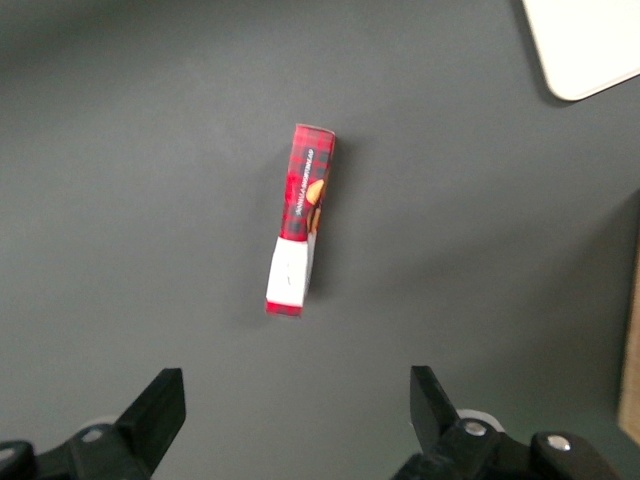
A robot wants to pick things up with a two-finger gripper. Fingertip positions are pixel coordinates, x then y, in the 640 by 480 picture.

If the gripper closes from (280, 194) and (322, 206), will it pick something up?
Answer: Yes

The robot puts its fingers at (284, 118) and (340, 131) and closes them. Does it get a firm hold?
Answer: No

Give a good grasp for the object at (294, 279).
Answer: [[274, 218], [320, 226]]

